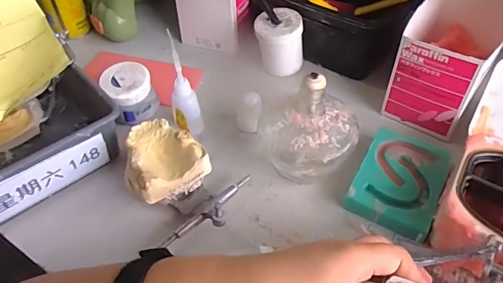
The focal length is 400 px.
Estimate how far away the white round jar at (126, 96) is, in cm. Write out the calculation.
Edges: (118, 62), (140, 123)
True size ~ 6.8 cm
Size in pixels = sqrt((140 - 118)**2 + (123 - 62)**2) = 65 px
Depth = focal length * true size / size in pixels = 400 * 6.8 / 65 = 41.8 cm
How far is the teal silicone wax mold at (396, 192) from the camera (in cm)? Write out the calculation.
Edges: (422, 139), (383, 227)
True size ~ 9.1 cm
Size in pixels = sqrt((422 - 383)**2 + (227 - 139)**2) = 96 px
Depth = focal length * true size / size in pixels = 400 * 9.1 / 96 = 37.9 cm
